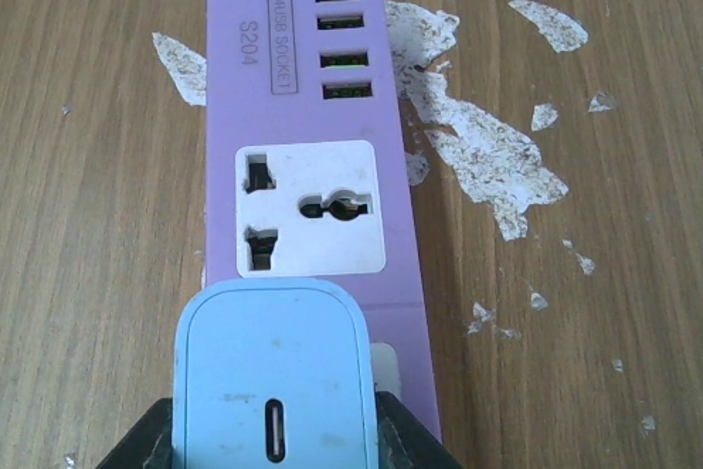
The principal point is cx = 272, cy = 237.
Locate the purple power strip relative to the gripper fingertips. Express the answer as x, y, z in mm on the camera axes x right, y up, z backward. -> (8, 50, -38)
